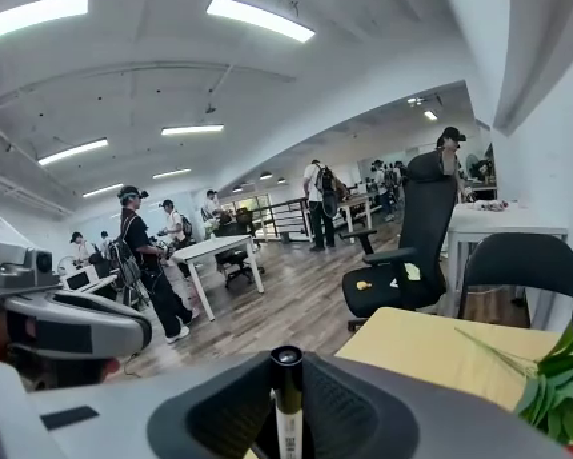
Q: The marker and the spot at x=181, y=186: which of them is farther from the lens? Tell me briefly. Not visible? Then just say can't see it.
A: The spot at x=181, y=186 is the farther one.
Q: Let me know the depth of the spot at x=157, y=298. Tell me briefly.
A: About 5.9ft.
